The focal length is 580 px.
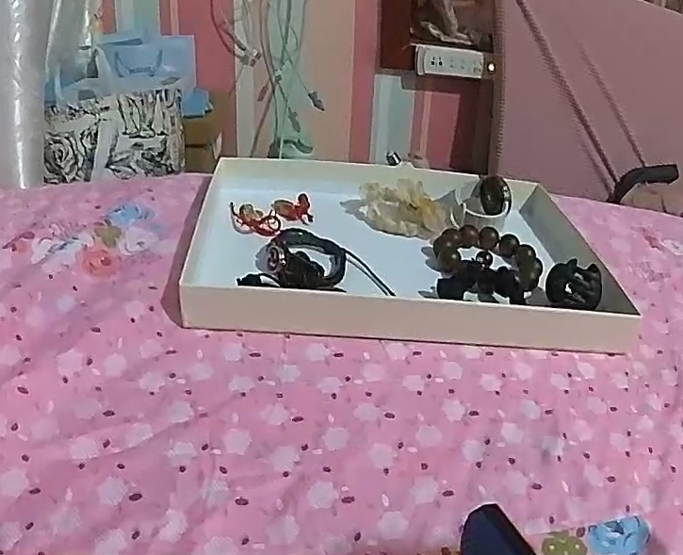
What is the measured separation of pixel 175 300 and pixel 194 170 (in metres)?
0.617

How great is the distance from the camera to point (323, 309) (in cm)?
37.2

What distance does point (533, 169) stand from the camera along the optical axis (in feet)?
3.849

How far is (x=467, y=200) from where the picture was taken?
585mm

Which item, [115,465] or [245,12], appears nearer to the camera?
[115,465]

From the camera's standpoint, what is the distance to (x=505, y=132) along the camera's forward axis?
113.5cm

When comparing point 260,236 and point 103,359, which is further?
point 260,236

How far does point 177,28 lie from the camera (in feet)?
3.587

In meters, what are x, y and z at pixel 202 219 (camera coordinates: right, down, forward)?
(-0.109, -0.047, 0.452)

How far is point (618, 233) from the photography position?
572 mm

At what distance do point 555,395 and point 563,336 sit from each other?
0.171 feet

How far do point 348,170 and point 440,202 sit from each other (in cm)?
9.8

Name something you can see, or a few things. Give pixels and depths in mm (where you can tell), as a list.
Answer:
- black clip [573, 284]: 430 mm
- red charm [268, 220]
- white-strap watch [483, 196]: 574 mm
- black cord bracelet [304, 259]
- dark wooden bead bracelet [488, 246]
- white tray [408, 321]: 380 mm

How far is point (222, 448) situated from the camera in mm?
287

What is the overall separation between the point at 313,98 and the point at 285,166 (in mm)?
619

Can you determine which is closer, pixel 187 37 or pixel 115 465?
pixel 115 465

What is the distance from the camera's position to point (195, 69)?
1119 millimetres

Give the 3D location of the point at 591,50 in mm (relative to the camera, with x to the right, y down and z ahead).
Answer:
(551, -489, 1104)
